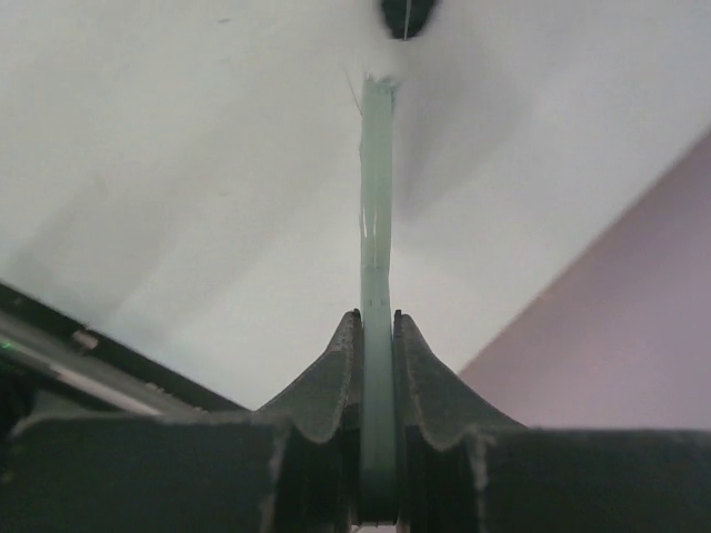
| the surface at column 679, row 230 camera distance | 0.355 meters. |
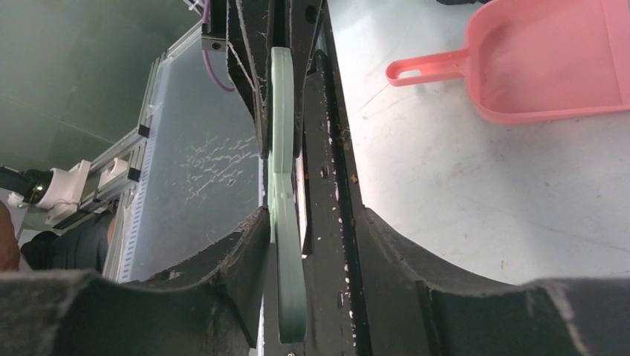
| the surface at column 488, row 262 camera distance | 0.266 meters. |
